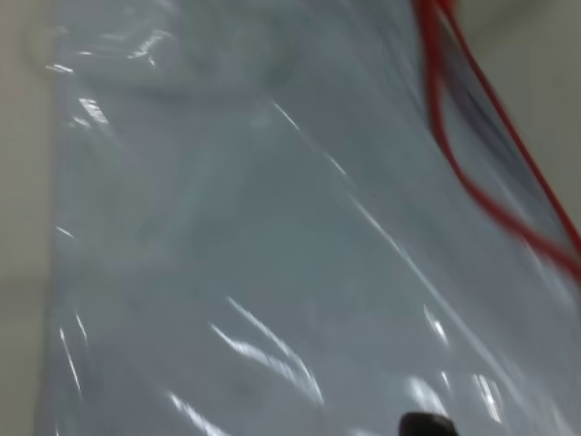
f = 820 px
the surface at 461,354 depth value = 29.5 centimeters
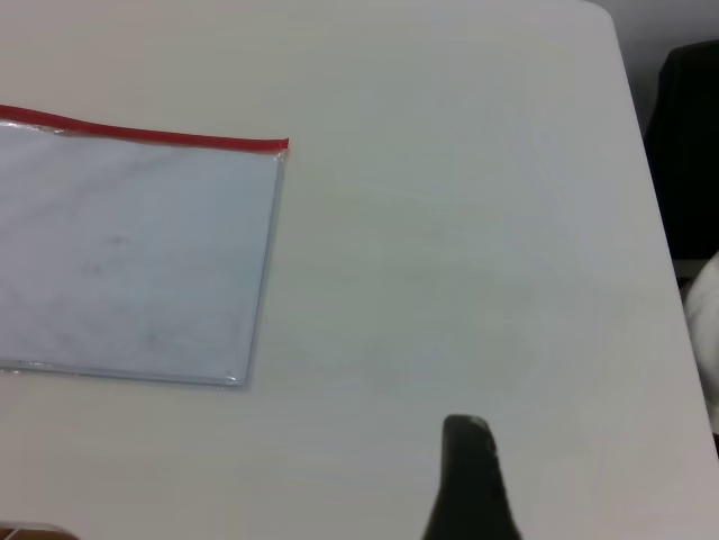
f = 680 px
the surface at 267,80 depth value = 65.3 centimeters
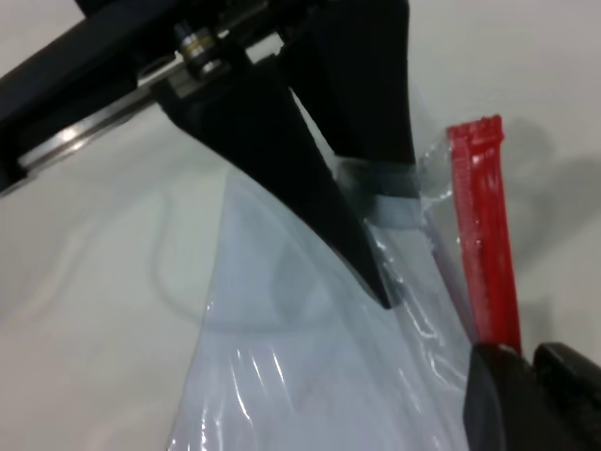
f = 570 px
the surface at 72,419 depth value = 31.9 centimeters
